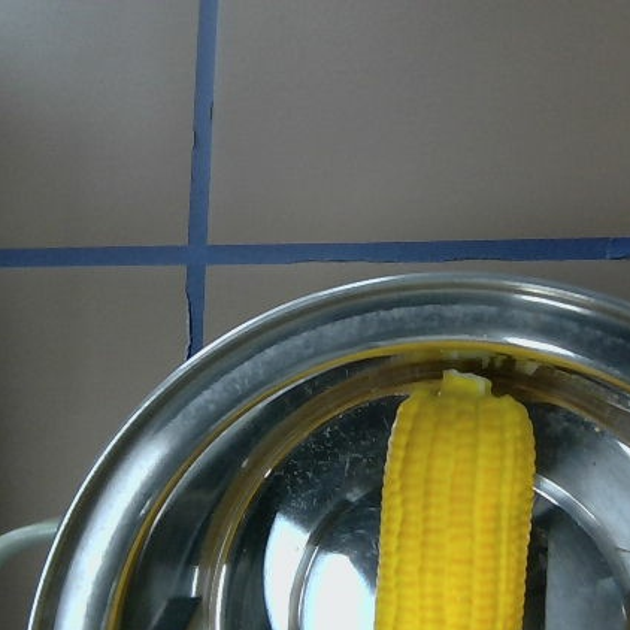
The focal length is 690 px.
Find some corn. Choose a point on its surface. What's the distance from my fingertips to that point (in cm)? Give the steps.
Where the fingertips would meet: pixel (411, 610), depth ≈ 16.0 cm
Corn: pixel (462, 456), depth ≈ 21.2 cm
Forward = object depth - fingertip depth = 21.2 - 16.0 = 5.2 cm
Right of the fingertips ≈ 1.9 cm
Down from the fingertips ≈ -2.9 cm
Distance = sqrt(forward^2 + right^2 + down^2) = sqrt(5.2^2 + 1.9^2 + (-2.9)^2) = 6.2 cm
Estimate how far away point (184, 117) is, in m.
0.34
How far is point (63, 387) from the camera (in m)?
0.34
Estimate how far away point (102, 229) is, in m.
0.35
